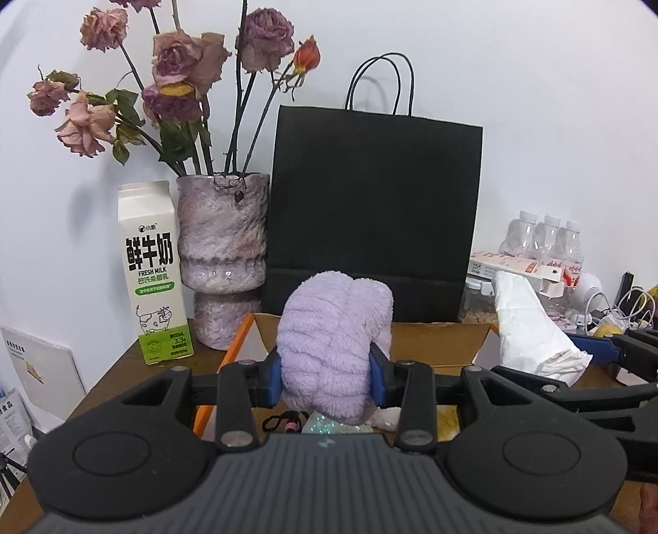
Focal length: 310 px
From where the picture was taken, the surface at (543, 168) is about 42.9cm away.
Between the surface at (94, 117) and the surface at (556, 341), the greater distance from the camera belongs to the surface at (94, 117).
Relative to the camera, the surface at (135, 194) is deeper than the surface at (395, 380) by 20.9cm.
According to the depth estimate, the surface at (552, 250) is 46.3cm from the camera.
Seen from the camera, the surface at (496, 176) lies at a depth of 44.0cm.
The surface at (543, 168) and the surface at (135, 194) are 64.5cm apart.
